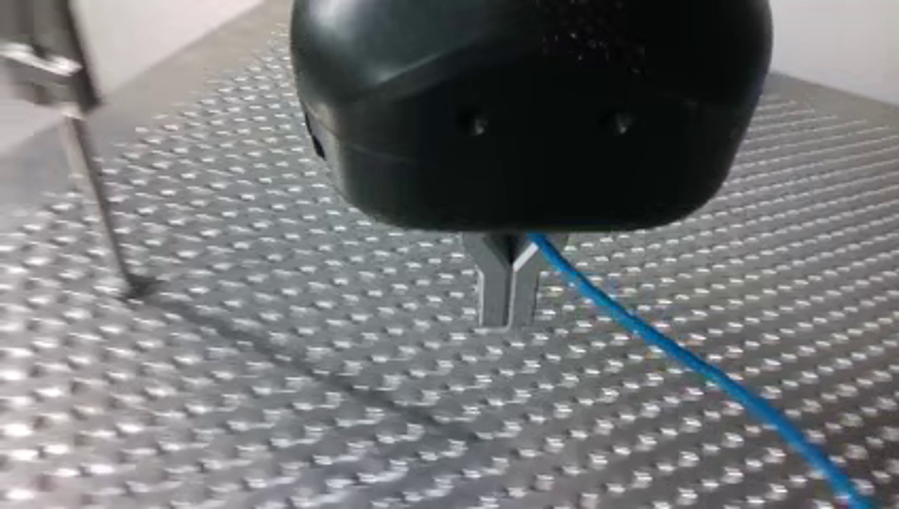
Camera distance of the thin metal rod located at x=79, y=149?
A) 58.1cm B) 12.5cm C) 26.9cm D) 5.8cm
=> C)
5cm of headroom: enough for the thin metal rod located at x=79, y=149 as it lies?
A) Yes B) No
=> B)
